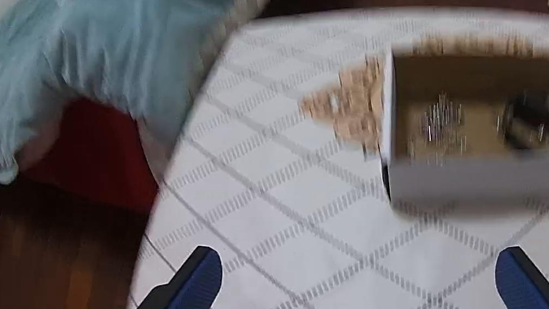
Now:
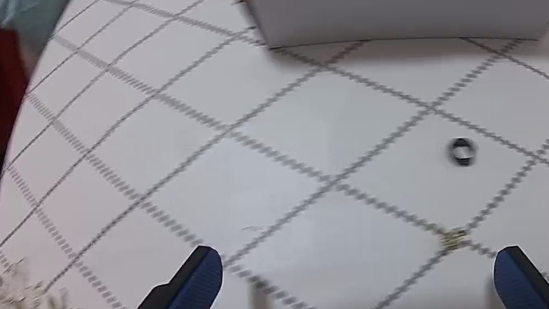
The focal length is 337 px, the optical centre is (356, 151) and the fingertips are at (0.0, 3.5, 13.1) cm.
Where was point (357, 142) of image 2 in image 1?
[451, 275]
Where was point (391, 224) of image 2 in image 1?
out of view
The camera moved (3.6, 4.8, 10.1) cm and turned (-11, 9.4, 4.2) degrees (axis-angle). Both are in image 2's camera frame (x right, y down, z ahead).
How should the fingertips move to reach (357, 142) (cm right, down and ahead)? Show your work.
In image 1: (451, 275)
Lens distortion: too large to triangulate
Depth by eye: about 16.4 cm
Right of the camera = (x - centre x) * depth / focal length = (357 - 356) * 16.4 / 337 = 0.0 cm
Down from the camera = (y - centre y) * depth / focal length = (142 - 151) * 16.4 / 337 = -0.4 cm
From the fingertips = (right, down, depth) - fingertips = (0.0, -0.4, 16.4) - (0.0, 3.5, 13.1) = (0.0, -3.9, 3.3) cm
Between the fingers? no
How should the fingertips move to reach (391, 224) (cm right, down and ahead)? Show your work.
In image 1: out of view, so can't triangulate
Depth by eye: about 14.8 cm
Right of the camera = (x - centre x) * depth / focal length = (391 - 356) * 14.8 / 337 = 1.5 cm
Down from the camera = (y - centre y) * depth / focal length = (224 - 151) * 14.8 / 337 = 3.2 cm
From the fingertips = (right, down, depth) - fingertips = (1.5, 3.2, 14.8) - (0.0, 3.5, 13.1) = (1.5, -0.3, 1.7) cm
Between the fingers? no
